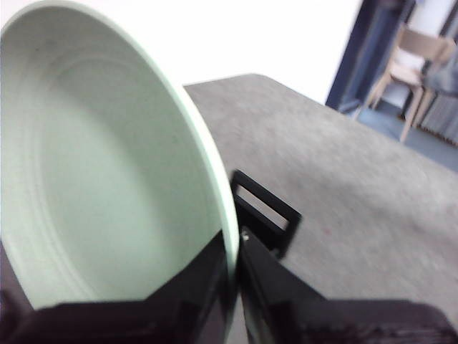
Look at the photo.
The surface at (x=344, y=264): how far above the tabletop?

Approx. 0.0 cm.

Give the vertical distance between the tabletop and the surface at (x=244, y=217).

Approx. 2.9 cm.

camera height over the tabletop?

Approx. 34.9 cm.

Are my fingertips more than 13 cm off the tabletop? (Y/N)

Y.

